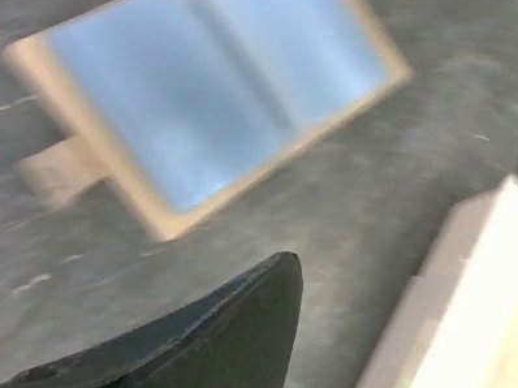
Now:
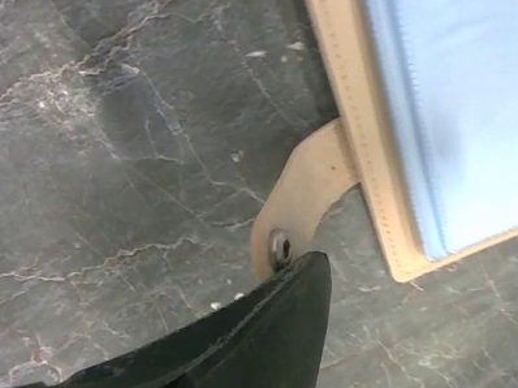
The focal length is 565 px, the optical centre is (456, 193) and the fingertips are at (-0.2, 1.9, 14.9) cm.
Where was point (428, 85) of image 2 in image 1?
[131, 101]
